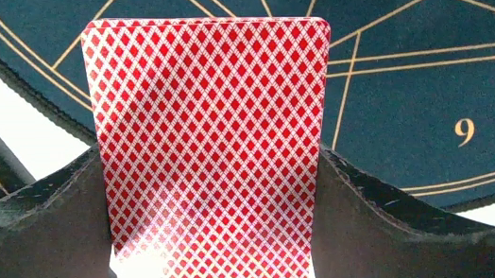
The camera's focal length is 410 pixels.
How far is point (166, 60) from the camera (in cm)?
10.6
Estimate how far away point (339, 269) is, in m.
0.098
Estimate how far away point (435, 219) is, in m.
0.071
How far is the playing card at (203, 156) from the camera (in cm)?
11.8
